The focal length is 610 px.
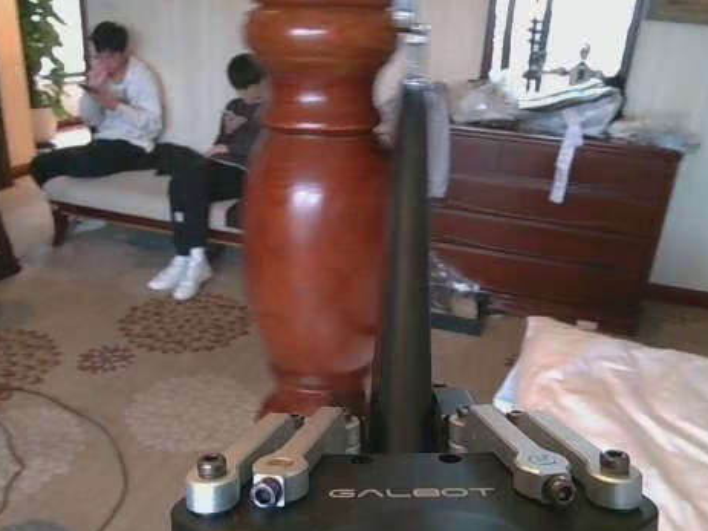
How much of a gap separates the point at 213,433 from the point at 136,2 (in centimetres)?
271.5

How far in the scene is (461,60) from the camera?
10.190 ft

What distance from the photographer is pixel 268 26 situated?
0.260m

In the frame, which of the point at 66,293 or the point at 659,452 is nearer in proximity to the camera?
the point at 659,452

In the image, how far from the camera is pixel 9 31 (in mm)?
4257

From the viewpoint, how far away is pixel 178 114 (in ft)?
12.107

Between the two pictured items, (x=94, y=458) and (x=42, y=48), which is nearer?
(x=94, y=458)

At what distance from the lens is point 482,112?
276.7 centimetres

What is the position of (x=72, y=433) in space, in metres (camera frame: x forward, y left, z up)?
(1.952, 0.910, -0.544)

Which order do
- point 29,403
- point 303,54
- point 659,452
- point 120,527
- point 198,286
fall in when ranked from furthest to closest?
point 198,286 > point 29,403 > point 120,527 > point 659,452 > point 303,54

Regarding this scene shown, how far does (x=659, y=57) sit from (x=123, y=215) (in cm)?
280.4

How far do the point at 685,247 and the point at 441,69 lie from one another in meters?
1.594

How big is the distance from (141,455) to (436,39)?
239.9cm

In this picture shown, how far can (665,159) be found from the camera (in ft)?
8.474

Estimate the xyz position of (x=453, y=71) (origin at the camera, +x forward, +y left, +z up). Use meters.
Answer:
(3.138, -0.522, 1.018)

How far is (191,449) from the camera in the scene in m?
1.917

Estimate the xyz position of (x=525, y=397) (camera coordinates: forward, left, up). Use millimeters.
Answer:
(1227, -351, -268)

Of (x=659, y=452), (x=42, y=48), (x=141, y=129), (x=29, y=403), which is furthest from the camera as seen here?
(x=42, y=48)

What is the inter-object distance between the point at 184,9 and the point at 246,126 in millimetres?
855

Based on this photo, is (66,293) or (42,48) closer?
(66,293)

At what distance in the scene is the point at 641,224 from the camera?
2708 millimetres

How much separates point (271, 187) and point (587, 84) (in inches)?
117.80

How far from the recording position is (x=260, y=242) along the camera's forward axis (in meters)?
0.296
